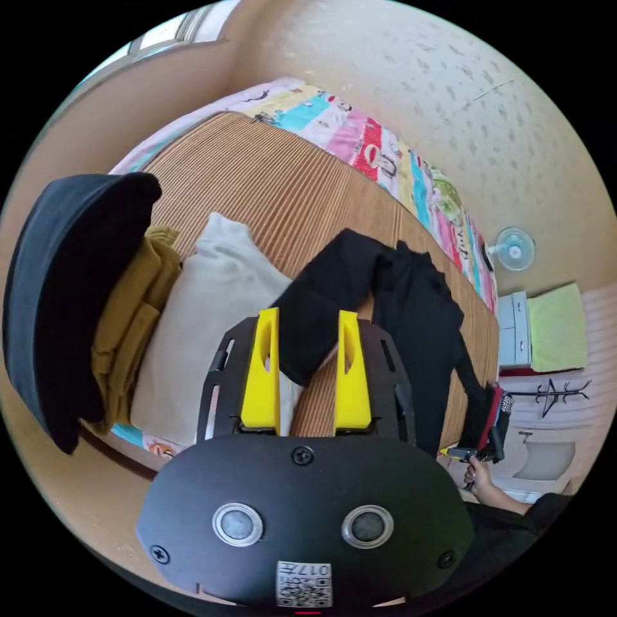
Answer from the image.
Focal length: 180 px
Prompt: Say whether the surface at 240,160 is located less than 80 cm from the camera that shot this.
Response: Yes

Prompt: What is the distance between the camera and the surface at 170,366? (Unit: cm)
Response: About 22 cm

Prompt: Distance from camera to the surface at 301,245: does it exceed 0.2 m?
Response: Yes

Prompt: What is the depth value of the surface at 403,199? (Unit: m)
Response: About 0.59 m

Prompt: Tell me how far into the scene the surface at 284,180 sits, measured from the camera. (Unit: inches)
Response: About 15 in

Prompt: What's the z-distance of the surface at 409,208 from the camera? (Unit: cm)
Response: About 60 cm

